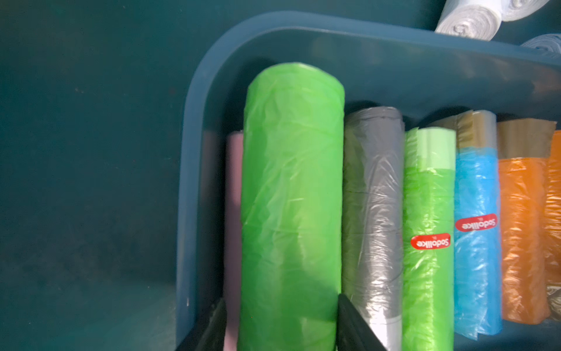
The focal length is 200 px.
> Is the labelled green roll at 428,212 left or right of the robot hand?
right
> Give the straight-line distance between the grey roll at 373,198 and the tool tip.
8.1 cm
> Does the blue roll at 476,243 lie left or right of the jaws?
right
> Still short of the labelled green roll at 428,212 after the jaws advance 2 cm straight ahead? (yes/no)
yes
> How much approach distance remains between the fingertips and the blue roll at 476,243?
4.4 cm
